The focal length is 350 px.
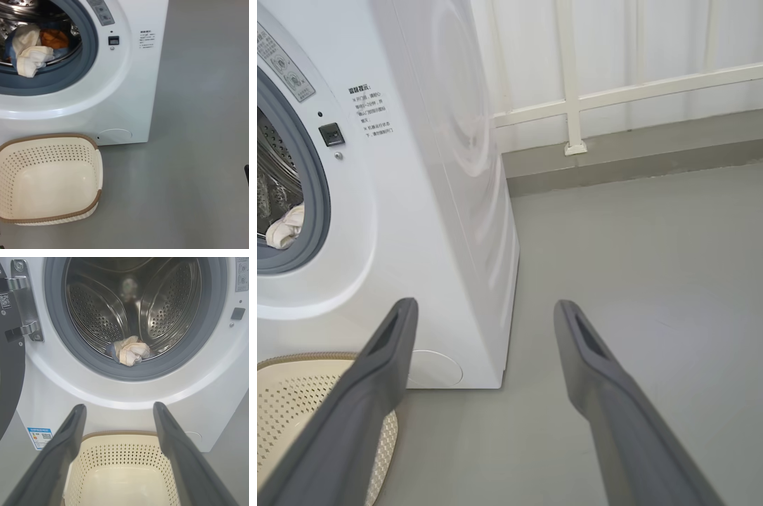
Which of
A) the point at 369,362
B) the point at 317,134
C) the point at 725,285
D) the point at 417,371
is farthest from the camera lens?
the point at 725,285

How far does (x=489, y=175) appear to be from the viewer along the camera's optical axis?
589 millimetres

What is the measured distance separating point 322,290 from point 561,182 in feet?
2.578

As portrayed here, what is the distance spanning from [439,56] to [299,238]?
289 millimetres

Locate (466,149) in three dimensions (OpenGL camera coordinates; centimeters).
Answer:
(-6.1, 14.6, -47.7)

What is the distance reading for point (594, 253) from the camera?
0.820 m

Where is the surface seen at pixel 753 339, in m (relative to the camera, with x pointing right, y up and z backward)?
(0.376, -0.134, -0.560)

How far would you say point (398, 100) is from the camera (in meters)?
0.298

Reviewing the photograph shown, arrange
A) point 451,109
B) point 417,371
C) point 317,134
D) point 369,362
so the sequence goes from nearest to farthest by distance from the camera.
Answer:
point 369,362
point 317,134
point 451,109
point 417,371

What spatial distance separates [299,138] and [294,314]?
11.39 inches

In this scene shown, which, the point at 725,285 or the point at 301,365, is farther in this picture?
the point at 725,285

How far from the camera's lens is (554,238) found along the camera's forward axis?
0.905m

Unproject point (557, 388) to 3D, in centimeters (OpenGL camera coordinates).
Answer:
(7.4, -21.4, -55.2)

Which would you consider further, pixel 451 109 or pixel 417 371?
pixel 417 371

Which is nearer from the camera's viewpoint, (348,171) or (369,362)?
(369,362)

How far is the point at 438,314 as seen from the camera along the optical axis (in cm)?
45.4

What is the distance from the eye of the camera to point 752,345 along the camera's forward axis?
21.74 inches

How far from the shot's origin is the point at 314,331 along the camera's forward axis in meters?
0.505

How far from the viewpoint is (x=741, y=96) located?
110.1 centimetres

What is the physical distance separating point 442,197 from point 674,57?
94.3 cm

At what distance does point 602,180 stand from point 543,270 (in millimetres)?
420

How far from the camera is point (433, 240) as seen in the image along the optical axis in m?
0.383

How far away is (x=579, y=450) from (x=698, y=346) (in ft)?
0.834
